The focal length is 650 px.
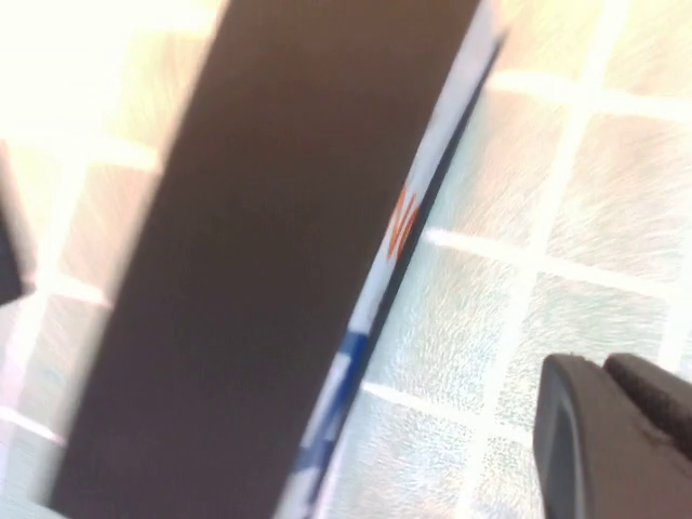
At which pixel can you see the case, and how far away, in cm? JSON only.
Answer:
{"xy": [270, 270], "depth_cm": 17.3}

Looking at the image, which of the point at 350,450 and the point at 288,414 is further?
the point at 350,450

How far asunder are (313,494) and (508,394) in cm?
6.3

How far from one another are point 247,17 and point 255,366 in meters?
0.10

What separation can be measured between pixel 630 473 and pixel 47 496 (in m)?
0.17

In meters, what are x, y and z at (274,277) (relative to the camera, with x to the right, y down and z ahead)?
(-0.018, 0.001, 0.172)

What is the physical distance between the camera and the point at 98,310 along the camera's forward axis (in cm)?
23.2

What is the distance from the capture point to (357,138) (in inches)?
6.68

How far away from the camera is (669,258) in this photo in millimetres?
178

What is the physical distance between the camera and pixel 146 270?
0.603 feet

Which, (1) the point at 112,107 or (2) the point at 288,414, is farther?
(1) the point at 112,107

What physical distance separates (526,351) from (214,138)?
4.17 inches

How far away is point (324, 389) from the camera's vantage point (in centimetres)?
16.5

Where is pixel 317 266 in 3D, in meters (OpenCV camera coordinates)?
(-0.007, -0.002, 0.169)

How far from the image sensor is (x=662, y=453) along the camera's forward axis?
8.1 centimetres

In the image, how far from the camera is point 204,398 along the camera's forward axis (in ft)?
0.57

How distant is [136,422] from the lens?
0.18 m

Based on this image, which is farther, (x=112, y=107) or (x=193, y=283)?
(x=112, y=107)
